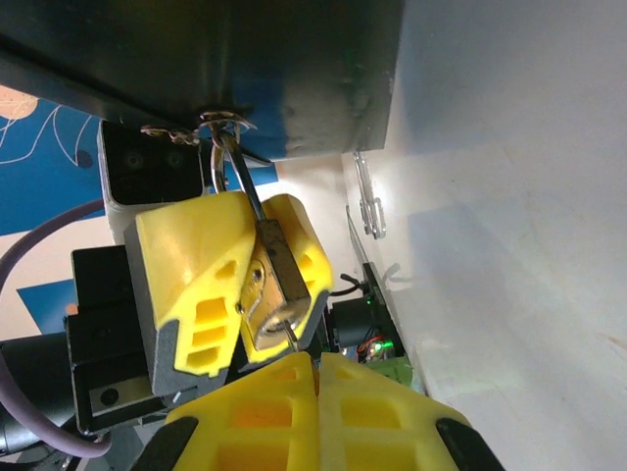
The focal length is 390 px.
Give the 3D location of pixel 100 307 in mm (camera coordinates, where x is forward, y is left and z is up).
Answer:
(146, 81, -28)

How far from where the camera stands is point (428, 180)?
0.22m

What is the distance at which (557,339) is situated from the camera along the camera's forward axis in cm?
11.6

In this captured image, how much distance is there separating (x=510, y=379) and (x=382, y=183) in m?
0.23

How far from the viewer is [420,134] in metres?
0.22

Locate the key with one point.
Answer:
[292,339]

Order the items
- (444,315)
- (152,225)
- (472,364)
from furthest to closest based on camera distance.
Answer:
1. (444,315)
2. (472,364)
3. (152,225)

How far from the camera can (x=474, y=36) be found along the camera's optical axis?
132 mm

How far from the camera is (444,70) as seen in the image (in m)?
0.16

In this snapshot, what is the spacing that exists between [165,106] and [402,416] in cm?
9.4

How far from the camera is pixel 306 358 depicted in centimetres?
8.6

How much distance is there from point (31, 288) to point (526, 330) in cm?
98.5

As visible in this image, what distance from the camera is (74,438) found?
170mm

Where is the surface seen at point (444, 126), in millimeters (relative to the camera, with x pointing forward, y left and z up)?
(178, -62, 50)

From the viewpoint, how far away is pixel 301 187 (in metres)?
0.78

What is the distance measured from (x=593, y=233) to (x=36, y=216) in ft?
3.00

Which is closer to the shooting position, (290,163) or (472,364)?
(472,364)

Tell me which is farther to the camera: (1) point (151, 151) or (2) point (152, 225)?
(1) point (151, 151)

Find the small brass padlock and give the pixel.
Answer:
[274,285]
